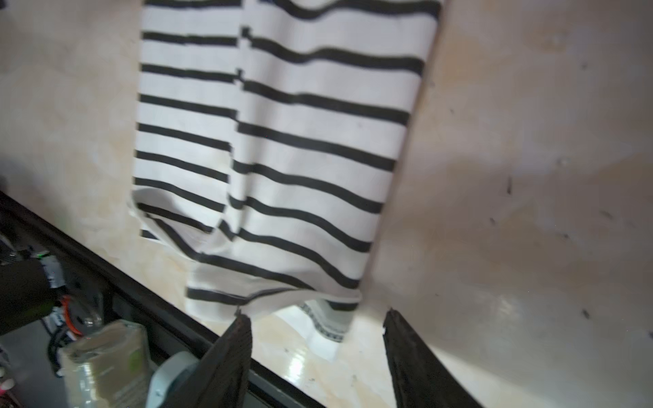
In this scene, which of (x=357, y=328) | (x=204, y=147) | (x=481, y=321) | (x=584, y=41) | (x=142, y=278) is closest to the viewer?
(x=584, y=41)

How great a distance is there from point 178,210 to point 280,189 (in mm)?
95

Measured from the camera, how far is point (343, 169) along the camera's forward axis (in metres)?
0.115

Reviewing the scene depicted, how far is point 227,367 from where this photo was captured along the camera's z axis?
7.1 centimetres

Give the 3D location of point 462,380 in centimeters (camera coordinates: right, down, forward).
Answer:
(6.7, 8.1, 10.7)

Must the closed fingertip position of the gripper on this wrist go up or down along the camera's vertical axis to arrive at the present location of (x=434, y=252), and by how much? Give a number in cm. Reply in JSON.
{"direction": "up", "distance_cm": 2.6}

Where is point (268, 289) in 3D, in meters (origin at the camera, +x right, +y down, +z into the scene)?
(-0.027, 0.049, 0.126)

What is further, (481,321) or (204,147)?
(204,147)

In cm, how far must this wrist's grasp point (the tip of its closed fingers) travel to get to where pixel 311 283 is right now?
3.2

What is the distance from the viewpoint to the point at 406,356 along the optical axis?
73 mm

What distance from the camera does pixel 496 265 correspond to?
9.5cm

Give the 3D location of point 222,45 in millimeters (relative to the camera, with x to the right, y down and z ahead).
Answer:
(-56, -82, 134)

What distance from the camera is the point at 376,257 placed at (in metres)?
0.116

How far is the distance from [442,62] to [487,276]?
86 millimetres

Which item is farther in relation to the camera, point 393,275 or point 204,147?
point 204,147

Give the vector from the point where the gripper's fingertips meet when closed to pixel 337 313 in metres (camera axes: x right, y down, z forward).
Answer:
(0.012, 0.011, 0.031)

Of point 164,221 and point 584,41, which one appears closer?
point 584,41

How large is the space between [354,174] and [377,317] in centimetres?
7.1

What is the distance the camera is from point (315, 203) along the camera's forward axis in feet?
0.401

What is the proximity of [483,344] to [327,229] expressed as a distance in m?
0.084

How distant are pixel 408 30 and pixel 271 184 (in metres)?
0.092

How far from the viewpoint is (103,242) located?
22.7 centimetres

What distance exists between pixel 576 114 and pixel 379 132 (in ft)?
0.221

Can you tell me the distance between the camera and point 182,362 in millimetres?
173

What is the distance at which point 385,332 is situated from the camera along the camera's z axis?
0.314ft

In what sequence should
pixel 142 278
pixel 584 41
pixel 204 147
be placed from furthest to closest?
pixel 142 278
pixel 204 147
pixel 584 41

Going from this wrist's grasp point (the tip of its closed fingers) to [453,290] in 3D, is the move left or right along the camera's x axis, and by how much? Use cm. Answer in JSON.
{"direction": "right", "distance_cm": 6.2}
